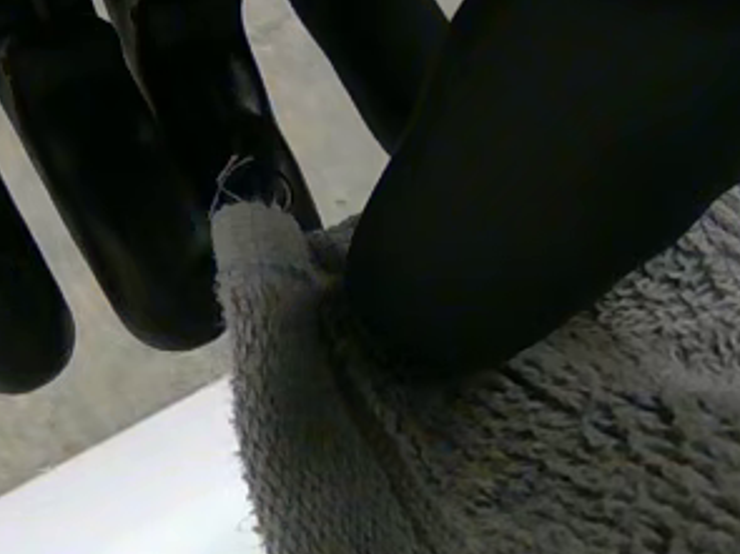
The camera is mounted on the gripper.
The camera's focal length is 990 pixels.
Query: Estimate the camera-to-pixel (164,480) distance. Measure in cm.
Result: about 36.6 centimetres
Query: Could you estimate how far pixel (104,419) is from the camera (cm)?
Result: about 47.9 centimetres
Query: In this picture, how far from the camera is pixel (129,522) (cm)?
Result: about 33.2 centimetres
